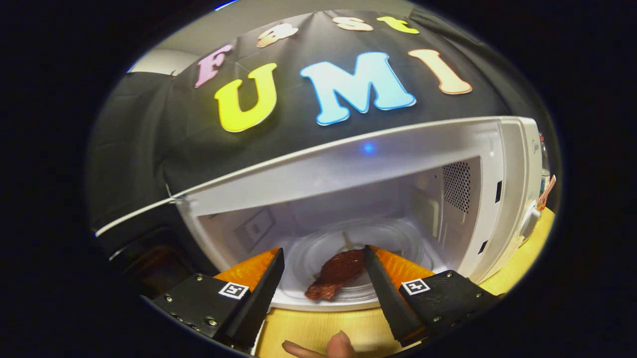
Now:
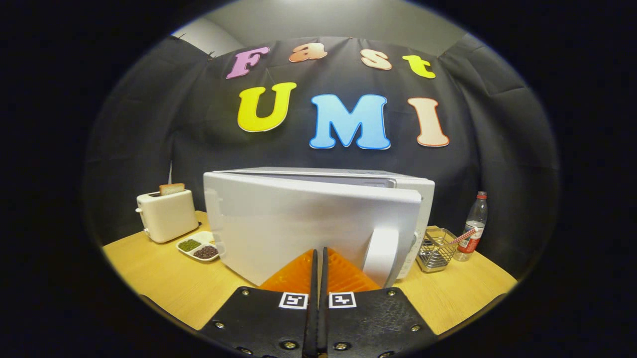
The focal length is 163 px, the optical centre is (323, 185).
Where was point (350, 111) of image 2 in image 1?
[352, 73]
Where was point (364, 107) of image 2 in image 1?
[366, 66]
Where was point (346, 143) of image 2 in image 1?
[363, 108]
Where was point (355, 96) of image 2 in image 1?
[350, 57]
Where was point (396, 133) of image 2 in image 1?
[415, 86]
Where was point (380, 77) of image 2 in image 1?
[367, 37]
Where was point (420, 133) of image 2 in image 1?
[439, 82]
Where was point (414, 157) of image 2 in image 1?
[445, 109]
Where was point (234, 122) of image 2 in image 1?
[219, 127]
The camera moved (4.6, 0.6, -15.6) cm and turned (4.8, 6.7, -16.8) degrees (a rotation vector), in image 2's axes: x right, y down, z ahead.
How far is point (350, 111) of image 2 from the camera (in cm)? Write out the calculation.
Same point in image 1: (352, 73)
Lens distortion: too large to triangulate
Estimated depth ≈ 62.3 cm
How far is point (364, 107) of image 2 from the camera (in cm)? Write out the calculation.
Same point in image 1: (366, 66)
Lens distortion: too large to triangulate
Estimated depth ≈ 61.5 cm
